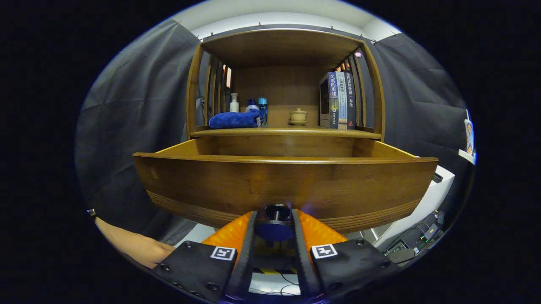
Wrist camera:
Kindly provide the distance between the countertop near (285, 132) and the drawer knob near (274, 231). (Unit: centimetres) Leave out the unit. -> 26.3
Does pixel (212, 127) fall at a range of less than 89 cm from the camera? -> yep
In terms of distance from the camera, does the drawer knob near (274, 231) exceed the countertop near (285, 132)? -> nope
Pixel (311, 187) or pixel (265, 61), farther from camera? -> pixel (265, 61)
